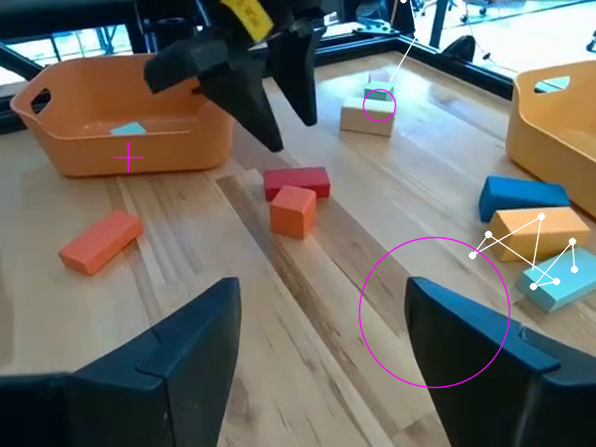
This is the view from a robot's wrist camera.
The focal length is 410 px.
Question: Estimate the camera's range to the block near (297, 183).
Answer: 36.8 cm

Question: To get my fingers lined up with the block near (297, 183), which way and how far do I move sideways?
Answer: Left by 0.4 cm

